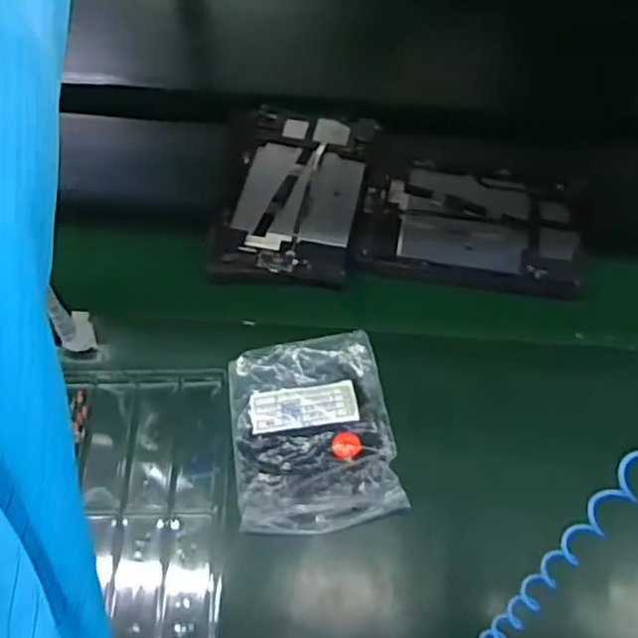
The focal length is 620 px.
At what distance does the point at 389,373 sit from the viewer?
593mm

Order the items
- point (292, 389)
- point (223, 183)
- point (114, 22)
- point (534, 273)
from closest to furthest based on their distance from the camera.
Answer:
point (292, 389) < point (534, 273) < point (223, 183) < point (114, 22)

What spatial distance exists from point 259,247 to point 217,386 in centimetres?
15.9

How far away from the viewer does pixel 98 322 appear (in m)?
0.641

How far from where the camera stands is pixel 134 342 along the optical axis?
0.638 m

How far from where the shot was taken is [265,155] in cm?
74.3

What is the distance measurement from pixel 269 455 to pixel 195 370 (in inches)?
4.97

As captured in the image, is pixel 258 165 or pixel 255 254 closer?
pixel 255 254

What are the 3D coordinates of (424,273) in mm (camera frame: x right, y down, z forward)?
(114, -49, 665)

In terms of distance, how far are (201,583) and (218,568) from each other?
0.69 inches

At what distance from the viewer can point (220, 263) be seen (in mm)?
656

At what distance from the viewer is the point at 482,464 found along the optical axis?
547 millimetres

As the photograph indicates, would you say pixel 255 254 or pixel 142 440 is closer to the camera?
pixel 142 440

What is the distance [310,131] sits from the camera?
0.762 m

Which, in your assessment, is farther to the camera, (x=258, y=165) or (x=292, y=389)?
(x=258, y=165)

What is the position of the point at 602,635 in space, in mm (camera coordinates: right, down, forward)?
(205, 228, 446)

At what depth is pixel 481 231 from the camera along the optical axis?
68.3 cm

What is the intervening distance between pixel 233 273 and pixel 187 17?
0.620 meters

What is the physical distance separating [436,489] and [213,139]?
0.489 m

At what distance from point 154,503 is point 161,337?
0.174 m

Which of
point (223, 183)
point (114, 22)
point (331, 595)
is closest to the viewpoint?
point (331, 595)

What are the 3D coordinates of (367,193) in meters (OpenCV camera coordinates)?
(0.054, -0.142, 0.700)

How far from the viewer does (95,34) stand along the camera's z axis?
1023 mm
